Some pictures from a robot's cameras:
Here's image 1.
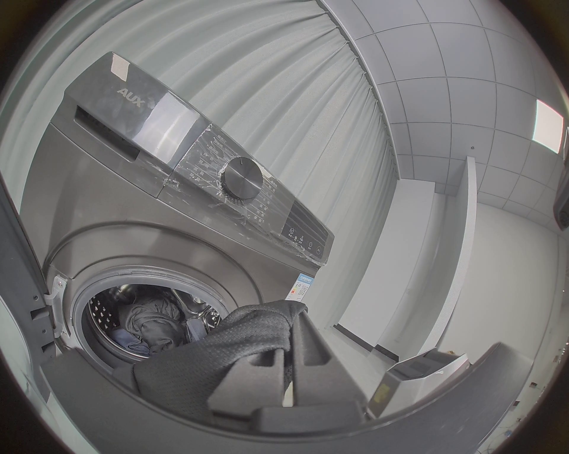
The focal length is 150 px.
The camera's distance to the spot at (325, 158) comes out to 104 centimeters.
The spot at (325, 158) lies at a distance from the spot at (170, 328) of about 122 centimeters.
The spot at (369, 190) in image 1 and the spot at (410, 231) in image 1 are 119 centimeters apart.
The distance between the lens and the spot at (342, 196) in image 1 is 127 centimeters.
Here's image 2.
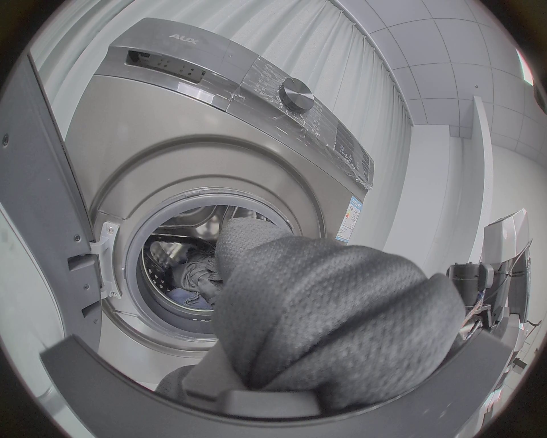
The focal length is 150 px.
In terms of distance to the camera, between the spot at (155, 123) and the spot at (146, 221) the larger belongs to the spot at (146, 221).
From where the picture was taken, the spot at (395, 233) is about 180 centimeters away.
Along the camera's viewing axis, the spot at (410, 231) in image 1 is 201 centimeters out.
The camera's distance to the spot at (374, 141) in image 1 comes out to 151 centimeters.
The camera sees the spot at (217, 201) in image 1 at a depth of 19 centimeters.
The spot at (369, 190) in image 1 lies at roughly 162 centimeters from the camera.
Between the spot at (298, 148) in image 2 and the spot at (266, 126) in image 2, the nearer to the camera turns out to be the spot at (266, 126) in image 2.
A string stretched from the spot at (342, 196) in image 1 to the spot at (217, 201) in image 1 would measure 126 centimeters.
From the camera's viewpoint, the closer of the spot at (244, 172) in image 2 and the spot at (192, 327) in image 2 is the spot at (244, 172) in image 2.
